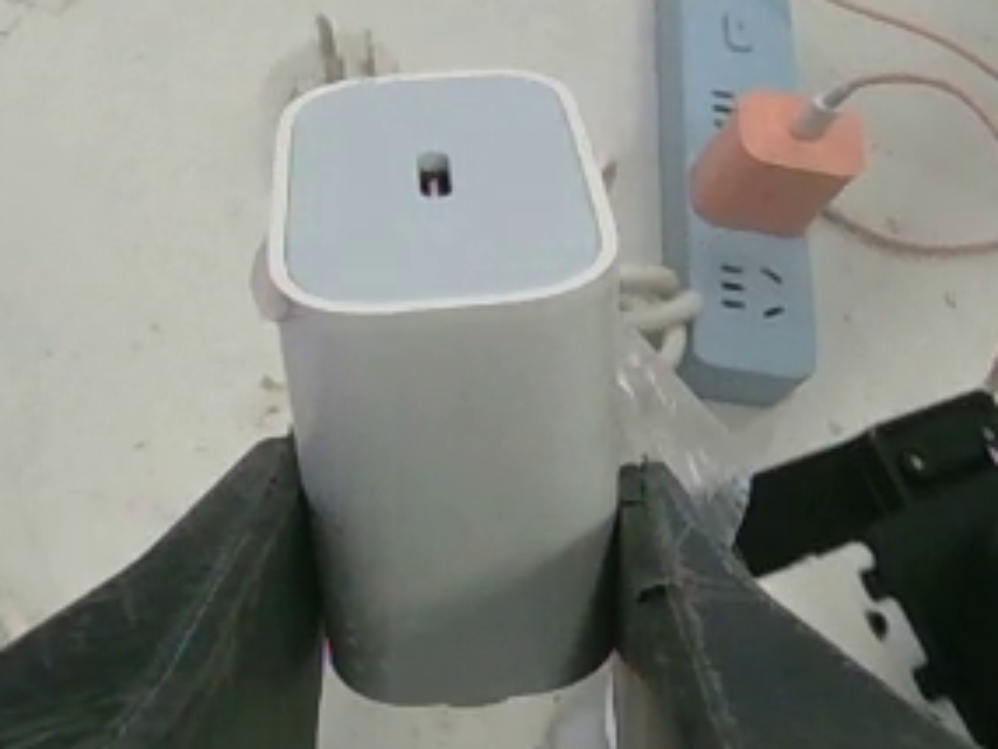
Sweeping your eyes across the image from left to right, which do you reach first, the light blue strip or the white charger block located at (442,337)?
Answer: the white charger block
With x increasing toward the image's left edge, which of the white charger block located at (442,337) or the light blue strip has the smaller x?
Answer: the light blue strip
